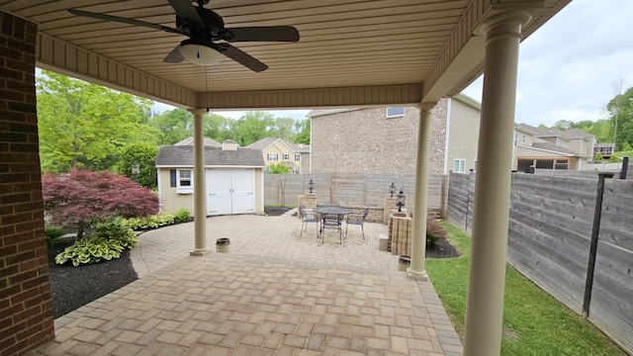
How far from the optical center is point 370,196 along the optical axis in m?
10.3

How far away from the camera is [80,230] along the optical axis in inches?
227

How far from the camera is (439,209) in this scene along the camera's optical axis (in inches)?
383

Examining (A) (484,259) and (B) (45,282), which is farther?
(B) (45,282)

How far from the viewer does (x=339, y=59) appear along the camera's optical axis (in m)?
2.98

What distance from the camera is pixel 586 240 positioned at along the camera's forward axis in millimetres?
3164

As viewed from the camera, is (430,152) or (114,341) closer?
(114,341)

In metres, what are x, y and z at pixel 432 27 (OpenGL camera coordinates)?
(0.96, 1.25, -2.21)

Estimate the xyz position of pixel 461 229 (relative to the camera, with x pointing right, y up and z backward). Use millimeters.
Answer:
(4324, -1550, -7984)

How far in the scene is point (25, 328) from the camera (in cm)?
228

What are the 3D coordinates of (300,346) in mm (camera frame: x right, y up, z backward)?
(-150, -1549, -2457)

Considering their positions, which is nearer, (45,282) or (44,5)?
(44,5)

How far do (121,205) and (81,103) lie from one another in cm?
650

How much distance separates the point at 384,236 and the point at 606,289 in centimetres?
381

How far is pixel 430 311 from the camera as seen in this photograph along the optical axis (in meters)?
3.11

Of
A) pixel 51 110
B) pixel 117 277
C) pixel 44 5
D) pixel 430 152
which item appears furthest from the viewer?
pixel 430 152

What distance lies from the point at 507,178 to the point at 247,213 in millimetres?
10326

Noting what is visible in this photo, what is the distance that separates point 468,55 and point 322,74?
178 cm

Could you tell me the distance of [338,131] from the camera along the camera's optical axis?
14414mm

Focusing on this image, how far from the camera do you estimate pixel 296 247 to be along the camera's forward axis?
639 centimetres

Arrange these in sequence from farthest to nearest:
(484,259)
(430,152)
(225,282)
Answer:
1. (430,152)
2. (225,282)
3. (484,259)

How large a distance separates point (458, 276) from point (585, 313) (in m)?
1.61

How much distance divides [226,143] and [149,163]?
10.9ft
